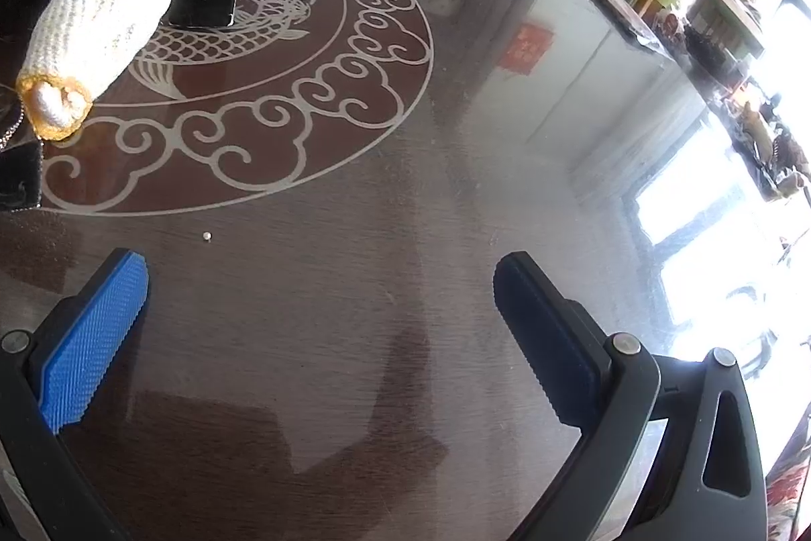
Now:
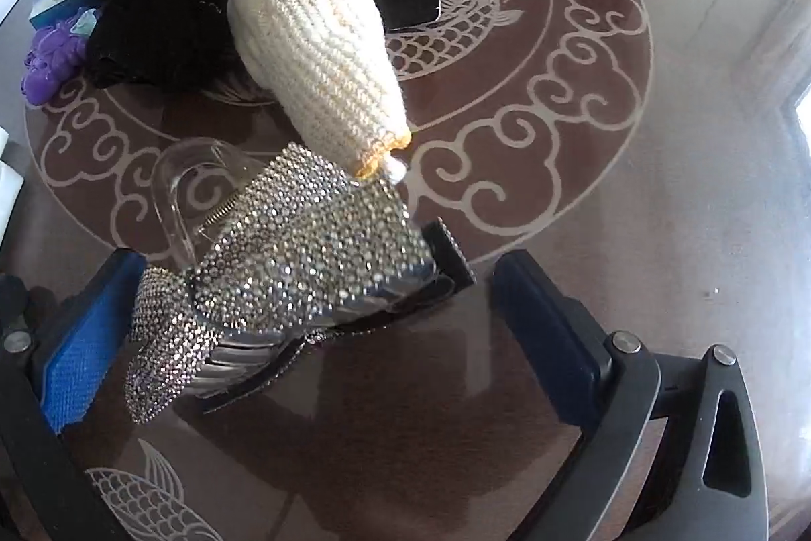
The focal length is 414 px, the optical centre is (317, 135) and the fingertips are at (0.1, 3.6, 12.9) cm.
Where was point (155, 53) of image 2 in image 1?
out of view
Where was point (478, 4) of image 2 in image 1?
[270, 21]
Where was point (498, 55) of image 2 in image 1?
[273, 59]
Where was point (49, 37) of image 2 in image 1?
out of view
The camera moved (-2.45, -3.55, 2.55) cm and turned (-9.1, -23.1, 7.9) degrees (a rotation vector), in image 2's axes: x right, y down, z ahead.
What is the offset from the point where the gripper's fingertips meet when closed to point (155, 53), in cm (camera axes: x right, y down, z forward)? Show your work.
In image 1: out of view, so can't triangulate
Depth by eye ~ 13.2 cm
Right of the camera ~ -5.5 cm
Down from the camera ~ -2.8 cm
Offset = (right, down, depth) - fingertips = (-5.5, -2.8, 13.2) - (0.1, 3.6, 12.9) = (-5.6, -6.4, 0.3) cm
Between the fingers? no
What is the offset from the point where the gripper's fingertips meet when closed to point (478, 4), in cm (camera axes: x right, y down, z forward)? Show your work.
In image 1: (270, 21)
Lens distortion: too large to triangulate
Depth by eye ~ 17.1 cm
Right of the camera ~ 7.3 cm
Down from the camera ~ -5.9 cm
Offset = (right, down, depth) - fingertips = (7.3, -5.9, 17.1) - (0.1, 3.6, 12.9) = (7.2, -9.5, 4.2) cm
Between the fingers? no
